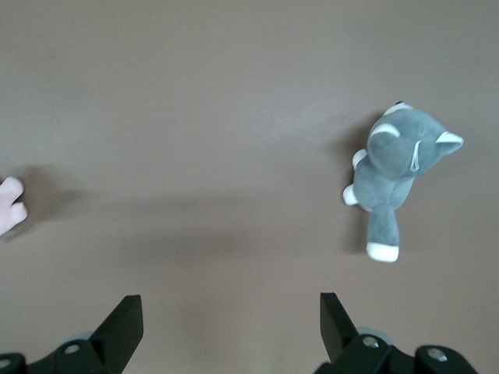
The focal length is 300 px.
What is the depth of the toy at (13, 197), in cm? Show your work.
True size: about 9.9 cm
Opposite edges: (13, 178), (13, 226)
Size in the image = 226 - 178 = 48 px
Depth = focal length * true size / size in the image = 300 * 9.9 / 48 = 61.9 cm
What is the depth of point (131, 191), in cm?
62.5
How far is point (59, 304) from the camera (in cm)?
66.3
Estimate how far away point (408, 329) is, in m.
0.648
